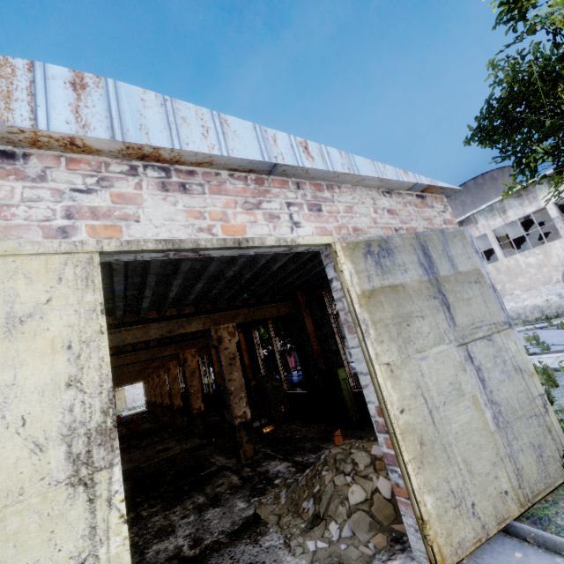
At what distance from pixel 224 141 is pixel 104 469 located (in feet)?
10.9

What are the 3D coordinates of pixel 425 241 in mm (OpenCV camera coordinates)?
(2240, -627, 4410)

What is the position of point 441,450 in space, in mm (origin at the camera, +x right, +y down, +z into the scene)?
(1922, 2028, 3389)

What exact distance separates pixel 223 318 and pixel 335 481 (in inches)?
224

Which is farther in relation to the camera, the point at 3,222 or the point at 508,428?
the point at 508,428

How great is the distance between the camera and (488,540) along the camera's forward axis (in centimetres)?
337

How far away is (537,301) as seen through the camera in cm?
2145

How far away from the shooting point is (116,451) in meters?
2.10

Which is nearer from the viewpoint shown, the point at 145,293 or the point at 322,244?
the point at 322,244

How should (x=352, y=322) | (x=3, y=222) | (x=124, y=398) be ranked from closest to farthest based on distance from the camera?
(x=3, y=222), (x=352, y=322), (x=124, y=398)

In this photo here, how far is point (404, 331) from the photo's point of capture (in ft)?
12.3

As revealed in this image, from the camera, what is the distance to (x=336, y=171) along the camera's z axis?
13.5 feet

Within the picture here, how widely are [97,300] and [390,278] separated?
3485 millimetres

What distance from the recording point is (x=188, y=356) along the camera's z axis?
13.8 meters

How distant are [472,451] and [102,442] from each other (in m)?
4.08

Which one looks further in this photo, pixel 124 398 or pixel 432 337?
pixel 124 398

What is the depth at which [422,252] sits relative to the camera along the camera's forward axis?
4.32m

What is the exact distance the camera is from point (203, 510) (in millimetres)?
5773

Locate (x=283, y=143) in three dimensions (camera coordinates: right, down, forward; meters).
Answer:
(0.02, -1.86, 3.77)

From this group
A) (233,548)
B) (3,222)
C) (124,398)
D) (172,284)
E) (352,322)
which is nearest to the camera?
(3,222)

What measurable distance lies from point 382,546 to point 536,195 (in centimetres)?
2655

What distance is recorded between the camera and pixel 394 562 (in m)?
3.28

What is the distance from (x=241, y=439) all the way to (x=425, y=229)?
7300 millimetres
